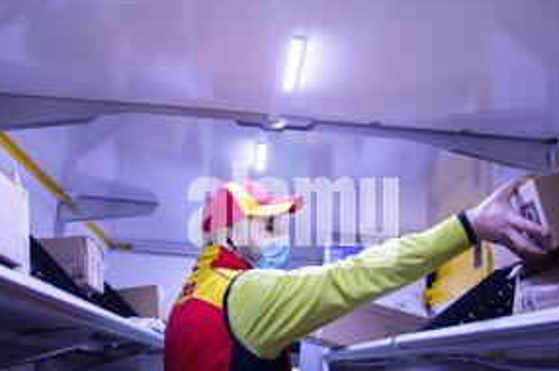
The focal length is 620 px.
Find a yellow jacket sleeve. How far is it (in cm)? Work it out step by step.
Location: (333, 288)
Edges: (231, 327), (466, 235)
Size in the image = √((466 - 231)² + (327 - 235)²) = 252 px
Physical size ≈ 50.2 cm
Distance from the camera = focal length · physical size / size in the image = 620 · 50.2 / 252 = 123.5 cm
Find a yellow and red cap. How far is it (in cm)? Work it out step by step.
Location: (245, 204)
Edges: (204, 209), (301, 198)
Size in the image = √((301 - 204)² + (209 - 198)²) = 98 px
Physical size ≈ 25.0 cm
Distance from the camera = focal length · physical size / size in the image = 620 · 25.0 / 98 = 158.2 cm
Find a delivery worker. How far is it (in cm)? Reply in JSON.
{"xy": [264, 327], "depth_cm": 126.1}
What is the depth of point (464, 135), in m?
1.845
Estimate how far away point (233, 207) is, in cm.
154.7
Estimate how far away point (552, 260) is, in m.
1.035
